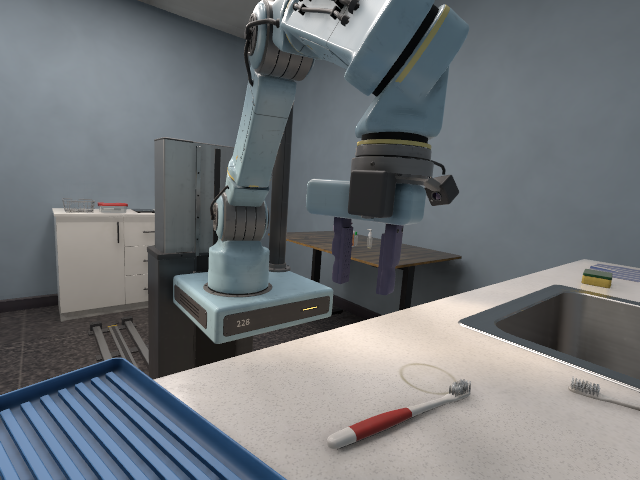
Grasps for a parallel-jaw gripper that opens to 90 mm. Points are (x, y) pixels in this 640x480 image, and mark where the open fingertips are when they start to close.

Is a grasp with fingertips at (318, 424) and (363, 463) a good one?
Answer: No

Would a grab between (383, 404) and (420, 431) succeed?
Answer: Yes

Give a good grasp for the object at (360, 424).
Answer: [[397, 406], [420, 425]]

